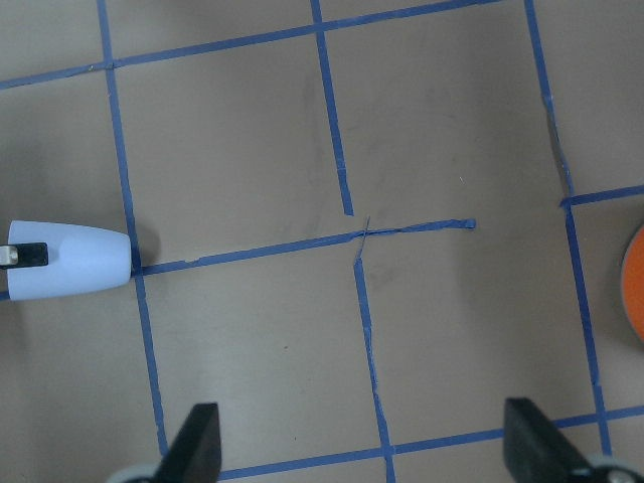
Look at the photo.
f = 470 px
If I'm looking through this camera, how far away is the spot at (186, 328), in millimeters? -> 523 millimeters
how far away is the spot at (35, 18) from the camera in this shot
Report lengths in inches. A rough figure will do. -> 21 inches
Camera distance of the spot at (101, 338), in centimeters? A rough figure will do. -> 53 centimeters
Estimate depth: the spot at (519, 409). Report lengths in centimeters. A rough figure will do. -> 14 centimeters
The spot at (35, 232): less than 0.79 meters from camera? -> yes
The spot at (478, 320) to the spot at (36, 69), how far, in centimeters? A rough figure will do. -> 57 centimeters
